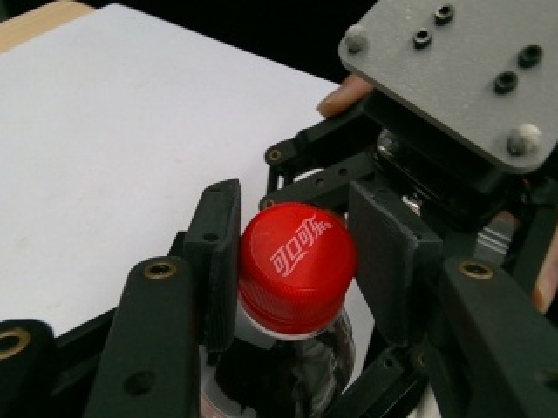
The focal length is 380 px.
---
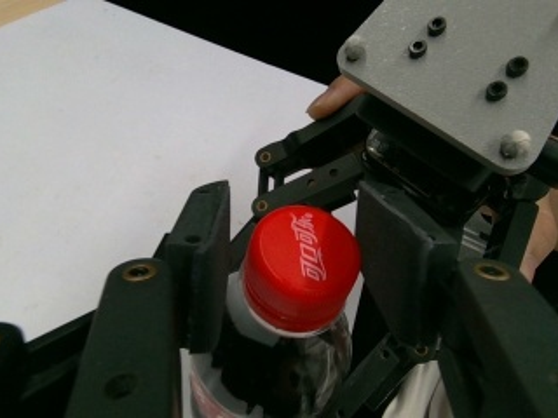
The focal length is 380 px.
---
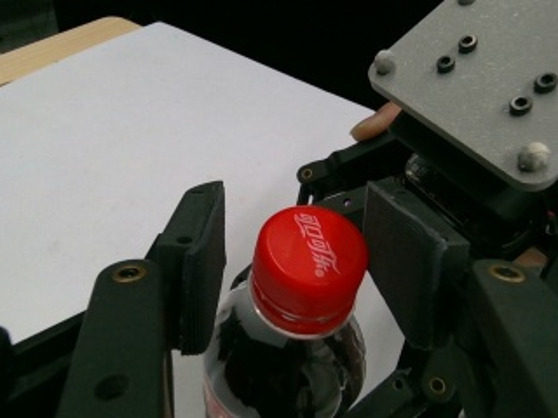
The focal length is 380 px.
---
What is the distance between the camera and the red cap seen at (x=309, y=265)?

~10.0 centimeters

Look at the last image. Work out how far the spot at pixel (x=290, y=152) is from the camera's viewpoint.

~43.3 centimeters

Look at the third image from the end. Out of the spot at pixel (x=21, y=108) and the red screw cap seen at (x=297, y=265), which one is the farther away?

the spot at pixel (x=21, y=108)

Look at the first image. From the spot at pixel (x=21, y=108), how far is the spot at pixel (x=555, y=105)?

~44.8 centimeters

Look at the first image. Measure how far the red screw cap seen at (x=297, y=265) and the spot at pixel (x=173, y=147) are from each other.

~32.2 centimeters

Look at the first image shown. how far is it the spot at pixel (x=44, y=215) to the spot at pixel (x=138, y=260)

~9.1 centimeters

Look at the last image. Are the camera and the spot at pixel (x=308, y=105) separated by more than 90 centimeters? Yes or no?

no

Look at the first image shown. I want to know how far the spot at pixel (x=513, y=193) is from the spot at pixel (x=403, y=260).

~7.4 centimeters

